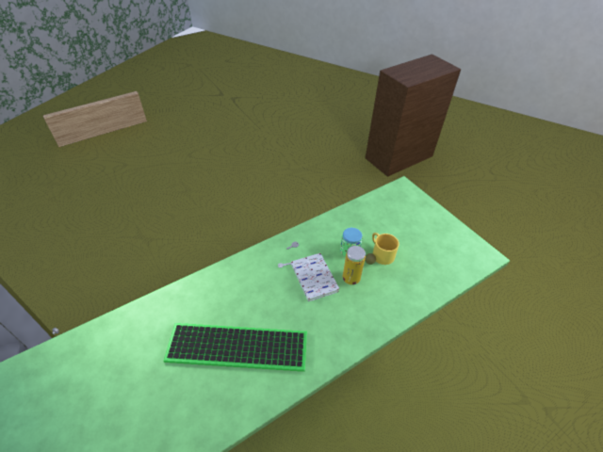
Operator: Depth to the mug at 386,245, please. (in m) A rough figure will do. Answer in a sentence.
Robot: The mug at 386,245 sits about 1.5 meters away.
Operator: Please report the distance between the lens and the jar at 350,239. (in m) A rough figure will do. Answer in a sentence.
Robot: I'd say 1.4 meters.
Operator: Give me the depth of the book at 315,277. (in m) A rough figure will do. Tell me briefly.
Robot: Approximately 1.4 meters.
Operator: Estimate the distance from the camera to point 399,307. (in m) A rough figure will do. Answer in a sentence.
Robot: The camera is 1.4 meters from point 399,307.
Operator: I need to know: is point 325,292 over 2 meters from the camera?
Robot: Nope
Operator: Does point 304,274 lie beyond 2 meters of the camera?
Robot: Nope
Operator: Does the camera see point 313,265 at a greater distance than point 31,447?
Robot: Yep
